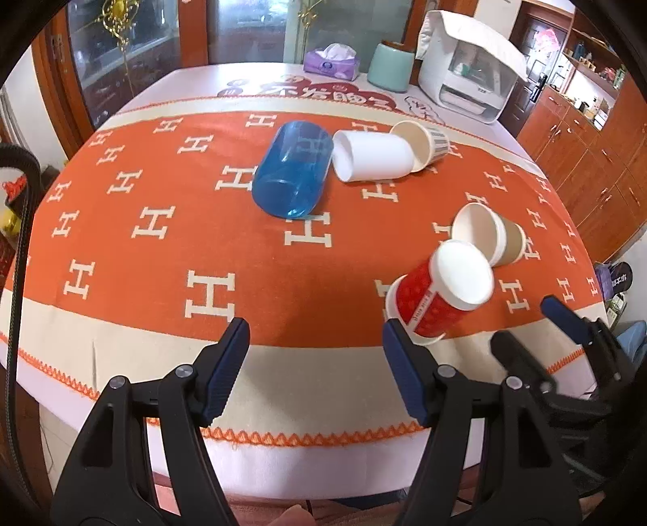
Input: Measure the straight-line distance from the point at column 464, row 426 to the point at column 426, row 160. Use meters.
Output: Just about 0.323 m.
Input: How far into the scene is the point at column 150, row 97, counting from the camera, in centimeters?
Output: 42.4 cm or so.
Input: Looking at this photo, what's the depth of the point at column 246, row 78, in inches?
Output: Looks like 19.4 in.
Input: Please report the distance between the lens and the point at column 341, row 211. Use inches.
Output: It's roughly 10.9 in from the lens.
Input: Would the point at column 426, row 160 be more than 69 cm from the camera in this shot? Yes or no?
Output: no
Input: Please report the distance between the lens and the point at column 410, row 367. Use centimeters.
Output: That's 8.1 cm.
